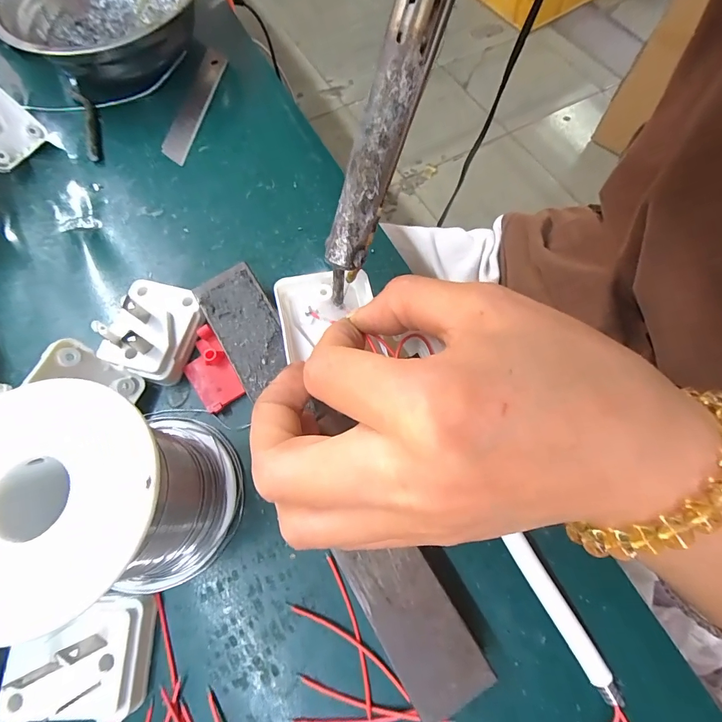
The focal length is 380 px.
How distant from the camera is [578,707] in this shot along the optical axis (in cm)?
13.2

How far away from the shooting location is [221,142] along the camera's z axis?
9.24 inches

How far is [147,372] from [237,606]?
10.4cm

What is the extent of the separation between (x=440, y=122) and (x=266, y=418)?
1390 mm

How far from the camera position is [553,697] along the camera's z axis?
13.4cm

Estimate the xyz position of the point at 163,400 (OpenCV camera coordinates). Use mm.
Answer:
(-92, 18, 179)

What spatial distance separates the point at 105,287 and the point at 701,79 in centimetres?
35.9

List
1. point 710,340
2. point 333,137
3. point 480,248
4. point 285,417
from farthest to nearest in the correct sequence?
1. point 333,137
2. point 480,248
3. point 710,340
4. point 285,417

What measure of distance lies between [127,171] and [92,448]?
7.74 inches

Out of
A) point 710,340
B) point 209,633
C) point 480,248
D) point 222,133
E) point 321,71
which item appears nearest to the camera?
point 209,633

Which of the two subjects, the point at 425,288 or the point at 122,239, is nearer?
the point at 425,288

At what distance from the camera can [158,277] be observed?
0.202m

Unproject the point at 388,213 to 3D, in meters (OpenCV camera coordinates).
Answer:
(0.078, -0.419, 1.087)

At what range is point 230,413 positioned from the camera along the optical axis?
0.582 ft

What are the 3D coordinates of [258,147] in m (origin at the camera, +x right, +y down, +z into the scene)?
(-0.063, -0.131, 0.234)

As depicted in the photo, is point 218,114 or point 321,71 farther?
point 321,71

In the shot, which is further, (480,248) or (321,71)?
(321,71)

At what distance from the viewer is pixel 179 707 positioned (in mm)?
135

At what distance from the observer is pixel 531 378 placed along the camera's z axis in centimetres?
9.0

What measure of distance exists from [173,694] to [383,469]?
0.405 feet

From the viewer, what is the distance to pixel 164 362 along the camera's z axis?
174mm

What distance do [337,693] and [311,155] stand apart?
259 mm

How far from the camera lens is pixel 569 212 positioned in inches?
14.37
